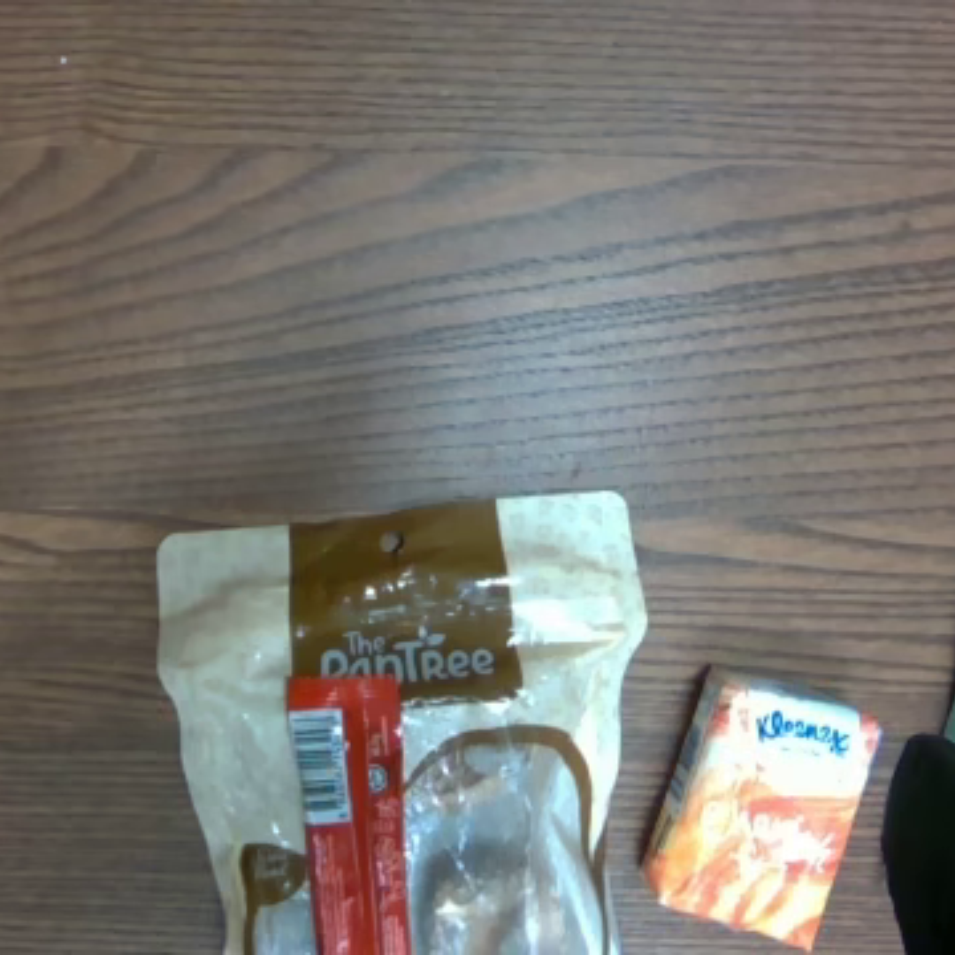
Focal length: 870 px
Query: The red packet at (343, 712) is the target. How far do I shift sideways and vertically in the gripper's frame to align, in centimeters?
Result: Aligning the claw with the red packet at (343, 712) in the gripper's frame takes 2.0 cm to the left and 10.0 cm down.
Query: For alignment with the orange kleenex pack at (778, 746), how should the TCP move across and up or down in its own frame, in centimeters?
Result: To line the gripper up with the orange kleenex pack at (778, 746) in its own frame, it should move 11.3 cm to the right and 11.7 cm down.
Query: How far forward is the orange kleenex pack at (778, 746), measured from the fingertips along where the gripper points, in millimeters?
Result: 130 mm from the fingertips.
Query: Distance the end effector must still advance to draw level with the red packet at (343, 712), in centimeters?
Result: The red packet at (343, 712): 12.7 cm.
